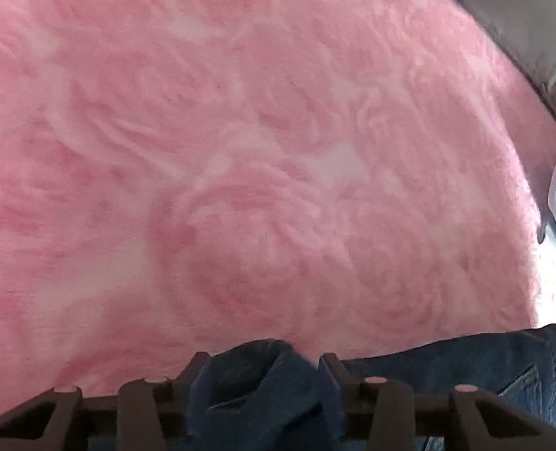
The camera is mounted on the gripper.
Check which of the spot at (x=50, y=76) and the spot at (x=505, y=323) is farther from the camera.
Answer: the spot at (x=505, y=323)
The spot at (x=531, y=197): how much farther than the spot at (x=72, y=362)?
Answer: 275 mm
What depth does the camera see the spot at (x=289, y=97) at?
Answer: 325 mm
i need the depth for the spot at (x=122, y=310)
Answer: 203 mm
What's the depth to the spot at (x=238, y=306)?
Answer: 232 mm
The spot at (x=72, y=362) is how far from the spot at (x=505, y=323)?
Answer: 348 mm
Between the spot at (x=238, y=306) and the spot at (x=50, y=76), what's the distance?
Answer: 198 mm
